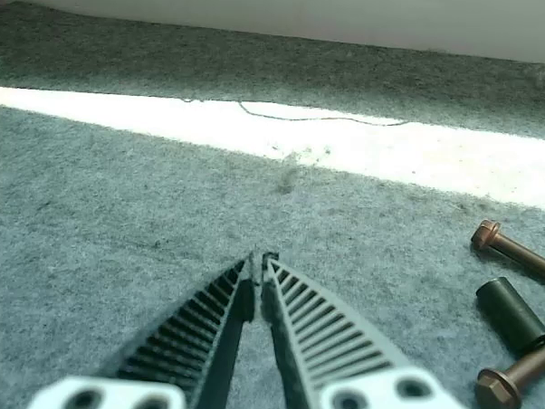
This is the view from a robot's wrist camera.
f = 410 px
the spot at (x=445, y=347) z-depth = 8.3 inches
the spot at (x=278, y=201) z-depth = 11.0 inches
the spot at (x=147, y=22) z-depth = 18.7 inches
